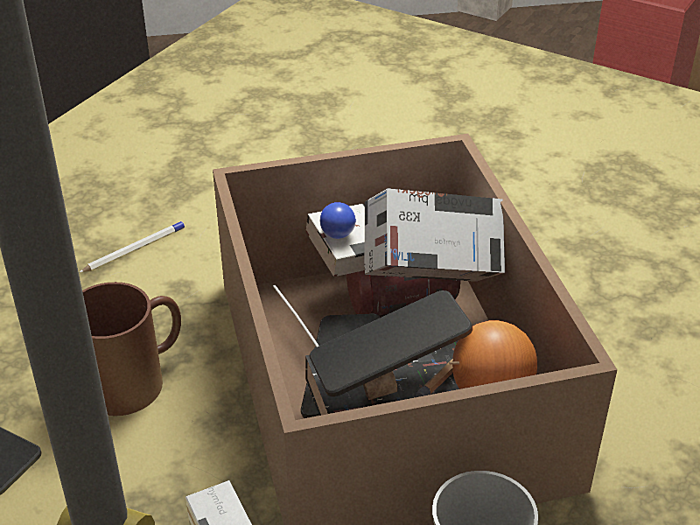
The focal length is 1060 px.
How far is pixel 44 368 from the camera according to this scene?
70.6 cm

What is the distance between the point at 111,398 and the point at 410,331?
327 millimetres

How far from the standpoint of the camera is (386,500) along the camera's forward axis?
3.192ft

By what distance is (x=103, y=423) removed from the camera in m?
0.76

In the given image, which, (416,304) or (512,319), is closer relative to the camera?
(416,304)

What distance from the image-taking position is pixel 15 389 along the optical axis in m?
1.16

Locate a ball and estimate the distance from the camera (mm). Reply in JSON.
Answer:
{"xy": [338, 220], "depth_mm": 1146}

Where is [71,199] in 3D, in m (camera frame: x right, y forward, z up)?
(-0.374, 1.429, 0.085)

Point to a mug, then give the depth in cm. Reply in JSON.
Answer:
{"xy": [129, 349], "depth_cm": 107.5}

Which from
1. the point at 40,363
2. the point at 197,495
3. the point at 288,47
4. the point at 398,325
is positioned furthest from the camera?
the point at 288,47

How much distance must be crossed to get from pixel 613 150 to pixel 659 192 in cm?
11.0

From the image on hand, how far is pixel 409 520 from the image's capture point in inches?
39.40

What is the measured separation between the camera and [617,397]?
3.759ft

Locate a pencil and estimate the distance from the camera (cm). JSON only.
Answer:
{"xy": [133, 247], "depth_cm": 133.5}

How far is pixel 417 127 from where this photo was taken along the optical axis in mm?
1568

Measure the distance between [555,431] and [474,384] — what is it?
0.09m

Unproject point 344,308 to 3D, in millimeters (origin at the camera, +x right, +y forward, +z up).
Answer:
(-7, 1253, -54)

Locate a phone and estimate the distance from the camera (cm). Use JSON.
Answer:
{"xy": [389, 343], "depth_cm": 102.0}

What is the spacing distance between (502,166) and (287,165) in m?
0.41

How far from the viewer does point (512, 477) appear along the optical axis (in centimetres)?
99.9

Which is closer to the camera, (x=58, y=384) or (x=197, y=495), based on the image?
(x=58, y=384)
